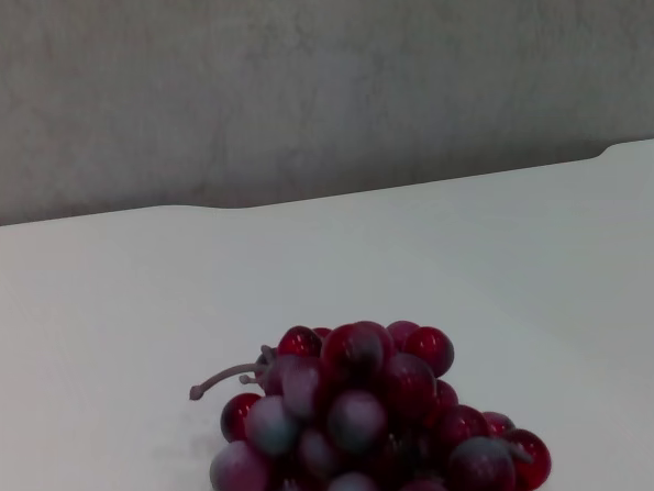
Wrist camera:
Q1. Could you tell me how far apart the point at column 236, row 185 and the point at column 562, row 488 really are? A rough figure will do.
A1. approx. 30cm

Q2. Is the point at column 450, row 378 farther from the camera than the point at column 562, row 488, or is it the other way around?
A2. the point at column 450, row 378

Q3. Find out if the point at column 605, row 151 is farther than 40cm from the camera
A3. yes

Q4. What is the range offset of the point at column 332, row 125 behind the point at column 0, row 197? A rough figure will do.
A4. approx. 7cm

Q5. Along the viewing direction, how far away is the point at column 164, row 196? A rough figure will do.
A5. approx. 44cm

